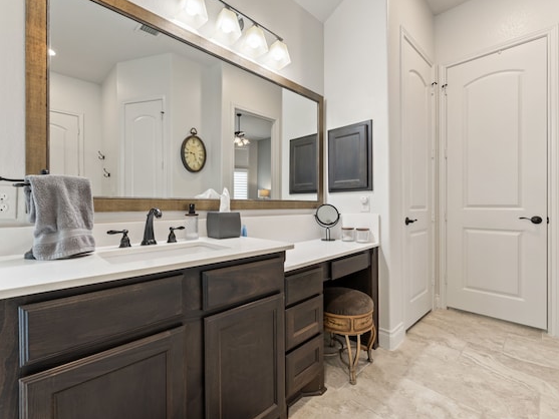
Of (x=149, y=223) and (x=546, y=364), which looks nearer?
(x=149, y=223)

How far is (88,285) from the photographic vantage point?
0.70 meters

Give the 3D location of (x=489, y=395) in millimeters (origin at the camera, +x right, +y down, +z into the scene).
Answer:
(1169, 1040, 1577)

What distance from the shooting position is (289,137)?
224cm

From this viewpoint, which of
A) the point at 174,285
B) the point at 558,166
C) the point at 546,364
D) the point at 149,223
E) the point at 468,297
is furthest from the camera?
the point at 468,297

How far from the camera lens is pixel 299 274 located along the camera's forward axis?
4.54 feet

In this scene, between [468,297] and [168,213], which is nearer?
[168,213]

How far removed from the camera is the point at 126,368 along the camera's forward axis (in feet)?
2.51

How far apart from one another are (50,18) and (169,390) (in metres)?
1.50

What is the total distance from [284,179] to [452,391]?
5.57ft

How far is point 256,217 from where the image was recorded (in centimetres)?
193

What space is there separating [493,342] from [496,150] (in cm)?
163

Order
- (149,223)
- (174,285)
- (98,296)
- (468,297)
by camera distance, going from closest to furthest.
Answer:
1. (98,296)
2. (174,285)
3. (149,223)
4. (468,297)

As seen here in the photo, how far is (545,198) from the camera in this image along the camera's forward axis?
7.66 ft

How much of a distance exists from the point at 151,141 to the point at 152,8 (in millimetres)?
678

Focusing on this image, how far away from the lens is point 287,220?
2.13 meters

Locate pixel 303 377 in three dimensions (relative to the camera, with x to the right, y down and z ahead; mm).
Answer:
(121, 864, 1420)

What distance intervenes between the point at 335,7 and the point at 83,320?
9.25 feet

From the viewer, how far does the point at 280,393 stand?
1.22 meters

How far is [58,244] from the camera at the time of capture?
917mm

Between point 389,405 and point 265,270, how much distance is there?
1079 mm

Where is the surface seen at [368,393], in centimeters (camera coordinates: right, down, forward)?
(51, 105, 159)

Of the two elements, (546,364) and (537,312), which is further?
(537,312)
